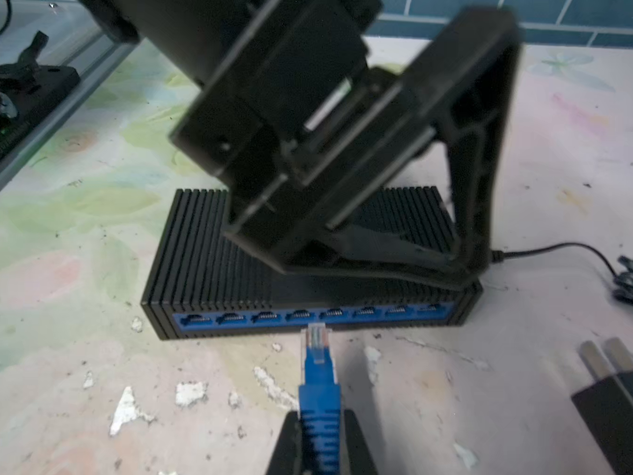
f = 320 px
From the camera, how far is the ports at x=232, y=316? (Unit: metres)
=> 0.136
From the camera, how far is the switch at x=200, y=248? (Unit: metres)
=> 0.142
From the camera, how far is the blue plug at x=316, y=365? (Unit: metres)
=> 0.101
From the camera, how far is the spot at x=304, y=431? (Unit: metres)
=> 0.083
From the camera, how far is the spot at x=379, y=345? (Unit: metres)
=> 0.144
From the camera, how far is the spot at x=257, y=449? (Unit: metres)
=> 0.116
